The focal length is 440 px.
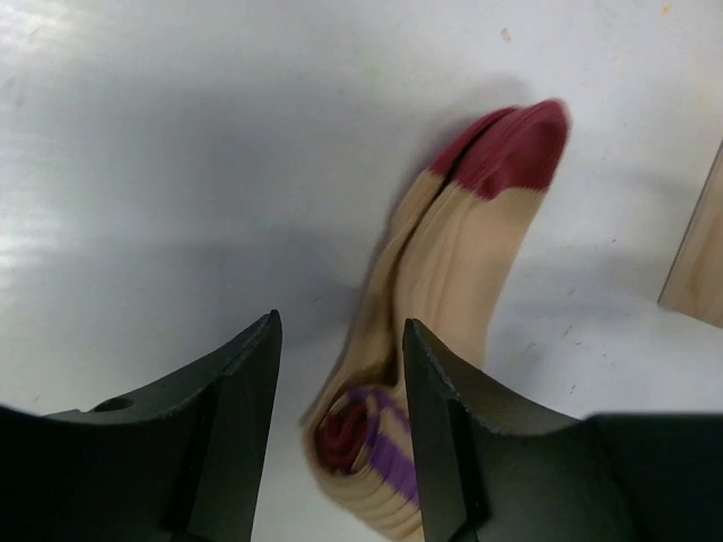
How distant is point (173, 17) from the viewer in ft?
0.405

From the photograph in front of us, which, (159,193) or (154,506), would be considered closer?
(154,506)

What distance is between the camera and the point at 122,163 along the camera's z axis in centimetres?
12.9

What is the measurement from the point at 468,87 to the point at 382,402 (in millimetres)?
130

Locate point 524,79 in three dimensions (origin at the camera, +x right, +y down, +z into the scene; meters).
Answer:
(0.071, -0.084, 0.190)

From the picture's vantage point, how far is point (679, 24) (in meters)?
0.226

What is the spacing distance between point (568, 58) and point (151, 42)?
17.3 cm

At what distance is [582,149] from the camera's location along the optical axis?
0.729ft

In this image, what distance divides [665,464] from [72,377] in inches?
6.36

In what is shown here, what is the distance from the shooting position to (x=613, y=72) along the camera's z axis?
0.215m

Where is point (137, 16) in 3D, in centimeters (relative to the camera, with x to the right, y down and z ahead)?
(-6.1, -7.0, 12.0)

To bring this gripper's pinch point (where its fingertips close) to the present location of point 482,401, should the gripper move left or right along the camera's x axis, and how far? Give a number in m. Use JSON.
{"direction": "right", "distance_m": 0.028}

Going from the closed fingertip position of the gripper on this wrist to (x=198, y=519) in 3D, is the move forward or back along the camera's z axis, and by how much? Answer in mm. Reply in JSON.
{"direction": "back", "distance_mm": 72}

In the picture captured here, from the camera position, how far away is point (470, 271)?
200 millimetres

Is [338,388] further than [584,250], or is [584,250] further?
[584,250]

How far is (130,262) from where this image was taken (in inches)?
5.48

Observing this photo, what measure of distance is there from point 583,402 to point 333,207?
249 mm

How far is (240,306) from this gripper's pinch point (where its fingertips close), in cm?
4.0

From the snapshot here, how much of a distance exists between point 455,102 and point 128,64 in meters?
0.117

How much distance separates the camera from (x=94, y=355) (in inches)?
5.63

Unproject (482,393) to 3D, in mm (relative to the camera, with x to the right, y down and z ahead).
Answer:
(23, 23, 84)

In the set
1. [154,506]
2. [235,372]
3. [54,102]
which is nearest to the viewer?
[154,506]

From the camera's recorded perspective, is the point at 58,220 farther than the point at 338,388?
No

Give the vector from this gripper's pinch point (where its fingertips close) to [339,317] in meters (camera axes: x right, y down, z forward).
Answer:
(-0.003, 0.001, 0.036)

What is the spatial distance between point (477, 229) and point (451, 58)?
7.0 cm

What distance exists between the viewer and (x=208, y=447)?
0.264 ft

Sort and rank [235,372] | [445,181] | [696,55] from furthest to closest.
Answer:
1. [696,55]
2. [445,181]
3. [235,372]
